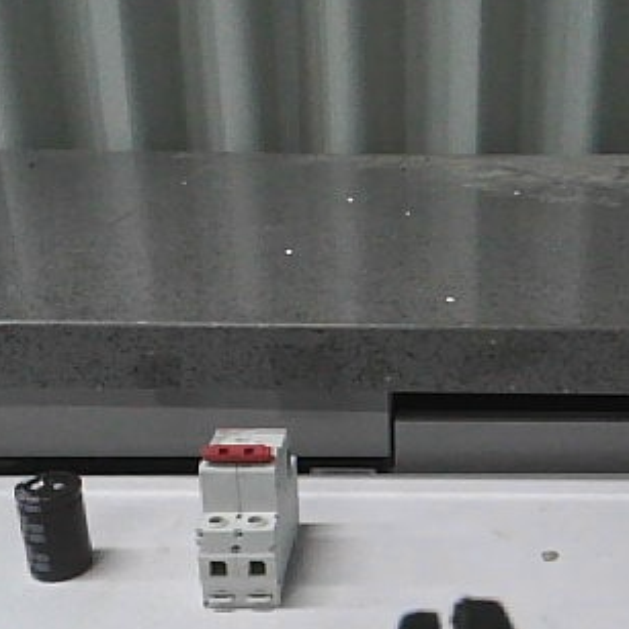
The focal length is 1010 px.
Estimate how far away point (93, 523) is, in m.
0.549
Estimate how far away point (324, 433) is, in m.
0.580
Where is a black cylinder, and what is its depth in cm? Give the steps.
Pixel: (50, 498)
Opposite edges: (45, 474), (62, 579)
Apparent size = √((62 - 45)² + (579 - 474)²) = 106 px
Actual size ≈ 5.2 cm
Depth = focal length × actual size / apparent size = 1010 × 5.2 / 106 = 49.5 cm
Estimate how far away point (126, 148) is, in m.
1.089
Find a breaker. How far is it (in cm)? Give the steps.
Pixel: (246, 472)
Opposite edges: (247, 429), (247, 607)
Apparent size = 607 - 429 = 178 px
Actual size ≈ 8.3 cm
Depth = focal length × actual size / apparent size = 1010 × 8.3 / 178 = 47.1 cm
